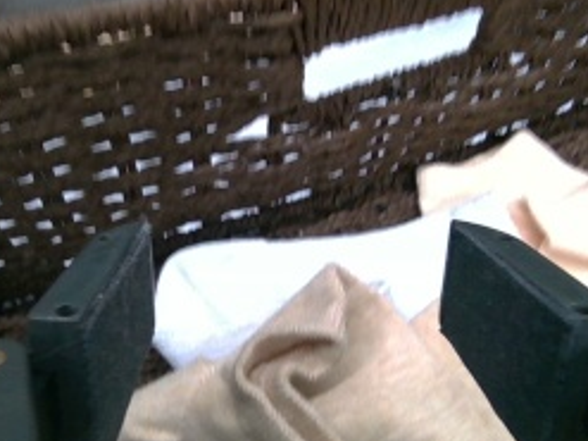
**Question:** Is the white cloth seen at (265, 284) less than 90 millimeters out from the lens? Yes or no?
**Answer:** no

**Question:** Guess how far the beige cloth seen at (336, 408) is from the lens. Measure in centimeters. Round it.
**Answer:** 13 centimeters from the camera.

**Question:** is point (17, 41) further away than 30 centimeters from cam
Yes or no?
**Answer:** no

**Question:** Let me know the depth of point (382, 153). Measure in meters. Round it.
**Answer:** Roughly 0.23 meters from the viewpoint.

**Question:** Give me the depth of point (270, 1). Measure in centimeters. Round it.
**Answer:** Somewhere near 16 centimeters.

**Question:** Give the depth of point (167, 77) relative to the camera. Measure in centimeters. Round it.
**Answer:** About 16 centimeters.

